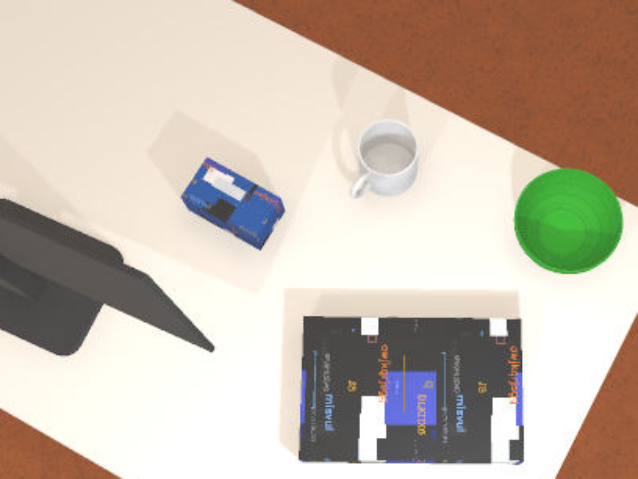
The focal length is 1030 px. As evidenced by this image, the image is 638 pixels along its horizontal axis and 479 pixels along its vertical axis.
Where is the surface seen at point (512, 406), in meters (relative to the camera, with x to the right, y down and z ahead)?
(0.256, 0.221, 1.348)

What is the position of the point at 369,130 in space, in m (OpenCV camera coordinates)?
(0.071, -0.152, 1.447)

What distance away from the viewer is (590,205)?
1452 mm

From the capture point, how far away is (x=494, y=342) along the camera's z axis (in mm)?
1374

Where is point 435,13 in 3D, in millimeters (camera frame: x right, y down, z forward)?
(254, -492, 2247)

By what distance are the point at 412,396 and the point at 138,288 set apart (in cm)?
47.2

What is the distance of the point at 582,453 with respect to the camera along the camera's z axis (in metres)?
1.964

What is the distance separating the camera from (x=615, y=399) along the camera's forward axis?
1.988m

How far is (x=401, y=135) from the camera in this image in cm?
147.4

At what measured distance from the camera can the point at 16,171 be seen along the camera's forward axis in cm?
154.6

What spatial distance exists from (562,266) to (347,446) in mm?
392

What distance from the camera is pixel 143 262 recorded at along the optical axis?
1494 millimetres

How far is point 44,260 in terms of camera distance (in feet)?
3.873

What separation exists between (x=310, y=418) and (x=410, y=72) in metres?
1.056

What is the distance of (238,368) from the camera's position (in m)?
1.441
